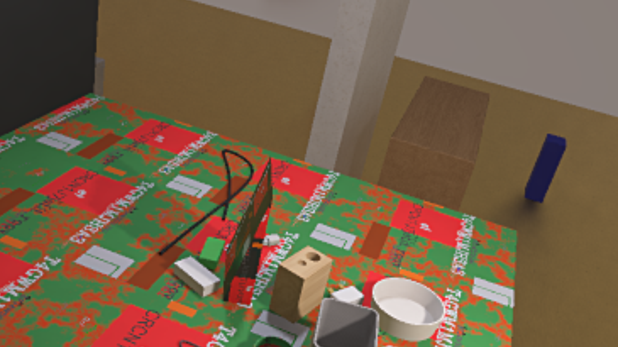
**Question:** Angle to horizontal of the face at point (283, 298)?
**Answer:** 90°

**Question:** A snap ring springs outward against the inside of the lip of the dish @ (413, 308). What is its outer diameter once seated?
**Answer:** 10.1 cm

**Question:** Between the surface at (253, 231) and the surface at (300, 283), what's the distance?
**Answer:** 9.5 cm

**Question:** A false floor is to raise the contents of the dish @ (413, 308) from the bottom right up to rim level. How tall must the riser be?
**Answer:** 3.0 cm

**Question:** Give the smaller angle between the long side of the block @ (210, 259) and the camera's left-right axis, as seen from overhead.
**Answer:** 84°

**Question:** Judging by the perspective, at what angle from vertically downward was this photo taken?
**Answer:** 64°

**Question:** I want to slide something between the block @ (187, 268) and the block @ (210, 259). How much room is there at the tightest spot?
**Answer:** 1.0 cm

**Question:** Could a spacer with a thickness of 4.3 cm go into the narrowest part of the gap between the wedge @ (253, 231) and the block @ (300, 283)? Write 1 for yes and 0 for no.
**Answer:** 0

